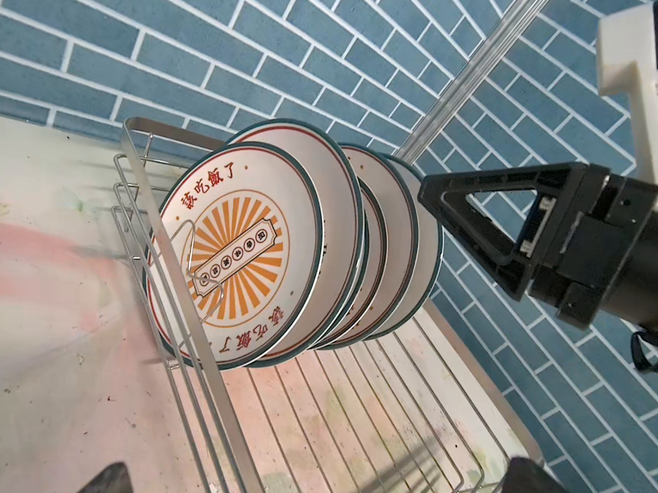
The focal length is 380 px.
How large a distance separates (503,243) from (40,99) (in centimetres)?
50.3

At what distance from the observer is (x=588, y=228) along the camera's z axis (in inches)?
6.87

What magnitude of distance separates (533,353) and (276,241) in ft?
1.943

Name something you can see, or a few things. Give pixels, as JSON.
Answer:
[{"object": "dish rack", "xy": [208, 385]}]

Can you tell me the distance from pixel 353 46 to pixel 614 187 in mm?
508

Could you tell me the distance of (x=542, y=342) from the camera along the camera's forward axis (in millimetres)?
685

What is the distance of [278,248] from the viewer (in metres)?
0.306

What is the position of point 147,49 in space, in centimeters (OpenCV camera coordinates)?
(-21.6, -21.7, 44.9)

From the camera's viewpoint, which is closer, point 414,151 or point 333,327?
point 333,327

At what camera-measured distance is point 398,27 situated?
0.616 meters

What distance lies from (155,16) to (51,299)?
1.026ft

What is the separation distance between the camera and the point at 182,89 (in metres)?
0.504

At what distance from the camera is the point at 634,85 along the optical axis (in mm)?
180

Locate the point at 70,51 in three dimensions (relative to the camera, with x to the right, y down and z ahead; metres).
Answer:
(-0.283, -0.198, 0.411)

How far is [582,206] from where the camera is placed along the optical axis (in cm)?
17.6

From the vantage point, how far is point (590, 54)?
2.161 ft

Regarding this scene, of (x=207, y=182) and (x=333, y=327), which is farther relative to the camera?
(x=207, y=182)

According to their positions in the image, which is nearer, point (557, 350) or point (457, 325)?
point (557, 350)
